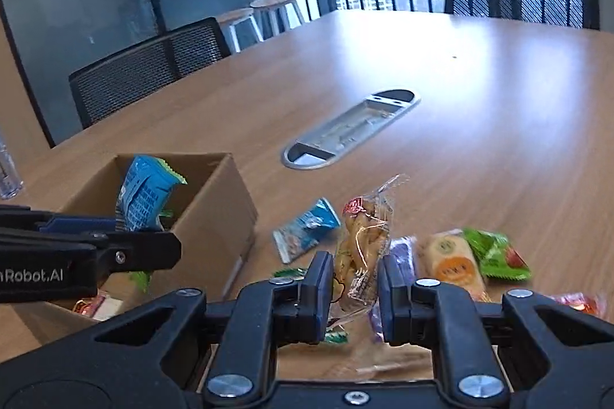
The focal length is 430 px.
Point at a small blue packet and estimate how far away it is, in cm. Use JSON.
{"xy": [307, 232], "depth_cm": 39.4}
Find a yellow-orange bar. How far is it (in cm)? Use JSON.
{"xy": [451, 266], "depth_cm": 32.2}
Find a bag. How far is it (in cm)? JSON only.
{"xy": [144, 192], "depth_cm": 18.4}
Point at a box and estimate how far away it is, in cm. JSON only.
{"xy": [218, 205], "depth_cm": 34.9}
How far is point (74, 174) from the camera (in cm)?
64.1
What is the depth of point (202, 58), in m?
1.098
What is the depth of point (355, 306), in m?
0.132
